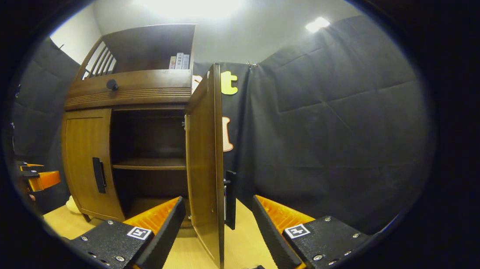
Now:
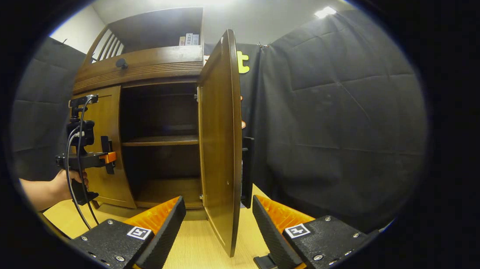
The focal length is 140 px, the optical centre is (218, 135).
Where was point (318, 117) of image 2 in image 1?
[304, 137]
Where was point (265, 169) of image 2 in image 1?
[252, 189]
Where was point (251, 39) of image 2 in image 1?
[241, 58]
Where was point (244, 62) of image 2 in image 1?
[233, 82]
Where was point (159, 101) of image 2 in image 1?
[148, 122]
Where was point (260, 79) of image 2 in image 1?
[248, 100]
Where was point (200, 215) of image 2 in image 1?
[189, 233]
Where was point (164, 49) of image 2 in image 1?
[154, 71]
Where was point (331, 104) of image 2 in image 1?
[317, 124]
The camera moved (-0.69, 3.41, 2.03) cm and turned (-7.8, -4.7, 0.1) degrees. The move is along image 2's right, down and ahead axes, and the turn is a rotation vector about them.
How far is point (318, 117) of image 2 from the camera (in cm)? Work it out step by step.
Match in image 1: (304, 137)
Lens distortion: too large to triangulate
Estimated depth ≈ 57.4 cm
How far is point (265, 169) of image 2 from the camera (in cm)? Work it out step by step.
Match in image 1: (252, 189)
Lens distortion: too large to triangulate
Estimated depth ≈ 97.2 cm
